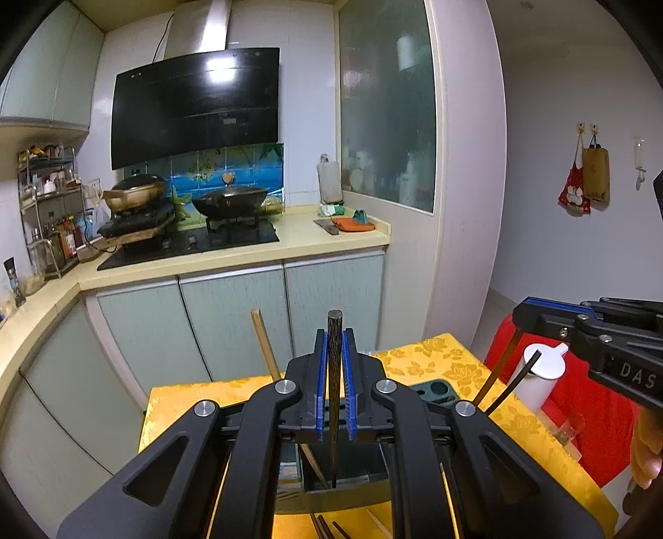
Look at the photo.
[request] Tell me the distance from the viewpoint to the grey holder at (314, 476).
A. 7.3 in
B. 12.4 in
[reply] A. 7.3 in
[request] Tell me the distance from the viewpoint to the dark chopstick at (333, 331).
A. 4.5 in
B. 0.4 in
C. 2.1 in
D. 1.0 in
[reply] A. 4.5 in
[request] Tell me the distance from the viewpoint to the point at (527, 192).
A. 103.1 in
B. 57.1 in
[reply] B. 57.1 in
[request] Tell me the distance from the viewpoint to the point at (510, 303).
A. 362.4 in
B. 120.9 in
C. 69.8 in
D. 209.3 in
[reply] C. 69.8 in
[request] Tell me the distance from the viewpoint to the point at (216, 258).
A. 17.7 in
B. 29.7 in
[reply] B. 29.7 in
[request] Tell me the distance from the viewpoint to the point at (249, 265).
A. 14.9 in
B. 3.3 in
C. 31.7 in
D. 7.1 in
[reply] C. 31.7 in
